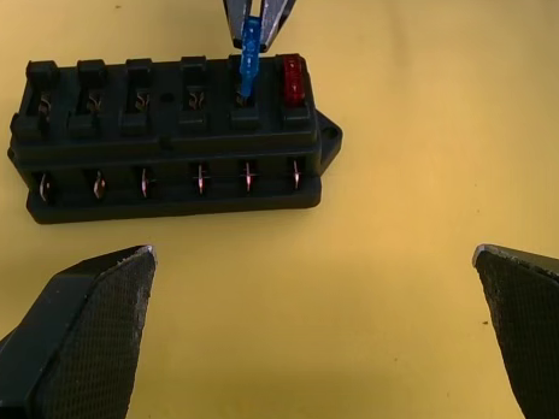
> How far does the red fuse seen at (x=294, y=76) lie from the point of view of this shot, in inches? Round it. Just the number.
6
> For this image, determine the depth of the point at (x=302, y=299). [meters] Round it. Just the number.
0.15
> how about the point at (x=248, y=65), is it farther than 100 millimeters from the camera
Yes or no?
yes
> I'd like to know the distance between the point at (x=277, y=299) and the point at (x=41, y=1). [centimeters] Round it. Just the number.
18
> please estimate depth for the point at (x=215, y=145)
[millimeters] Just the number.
142
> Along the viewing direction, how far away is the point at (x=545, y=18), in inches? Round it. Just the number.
9
